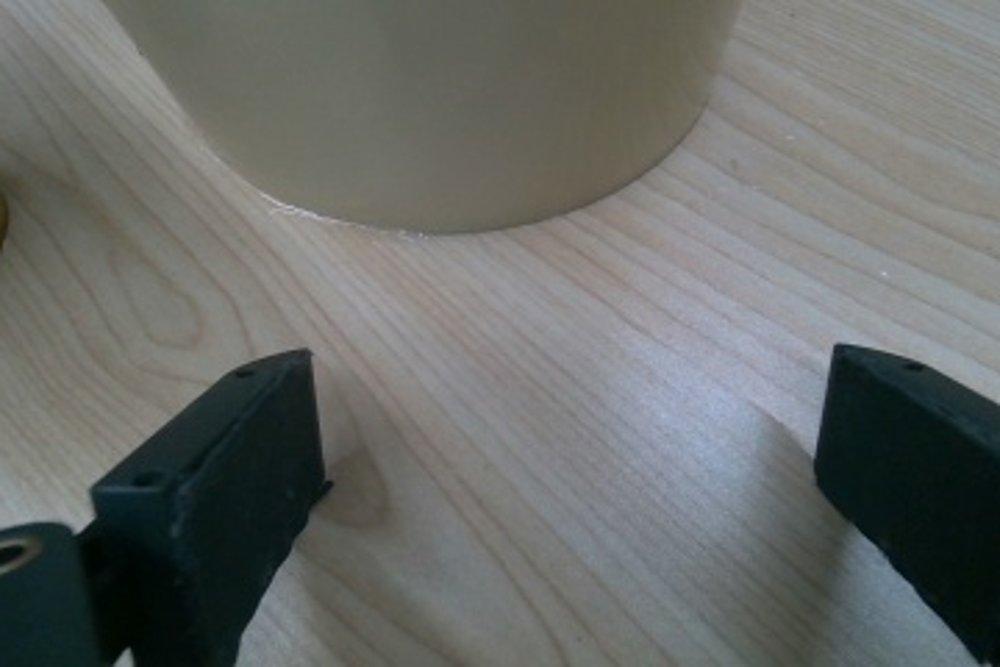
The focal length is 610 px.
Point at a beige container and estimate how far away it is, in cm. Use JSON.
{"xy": [409, 115], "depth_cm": 9.6}
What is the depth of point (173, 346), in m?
0.111
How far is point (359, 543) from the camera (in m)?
0.095
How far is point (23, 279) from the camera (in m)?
0.118
